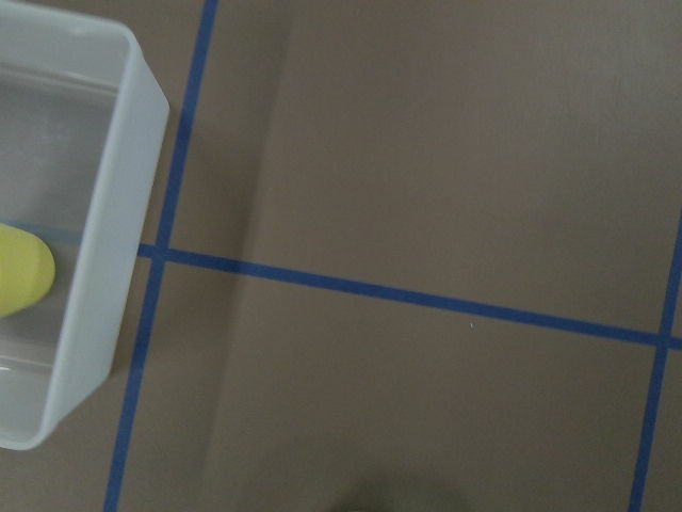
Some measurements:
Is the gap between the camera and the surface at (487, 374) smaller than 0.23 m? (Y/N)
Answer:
N
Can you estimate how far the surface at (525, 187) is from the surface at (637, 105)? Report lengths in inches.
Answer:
Approximately 4.5 in.
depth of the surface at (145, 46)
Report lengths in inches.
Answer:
The depth is 14.4 in.
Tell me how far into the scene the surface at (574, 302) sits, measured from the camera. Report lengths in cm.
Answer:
Close to 39.1 cm.
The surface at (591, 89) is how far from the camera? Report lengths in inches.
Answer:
15.4 in or so.
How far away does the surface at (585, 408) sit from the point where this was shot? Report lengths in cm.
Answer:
Roughly 39.2 cm.
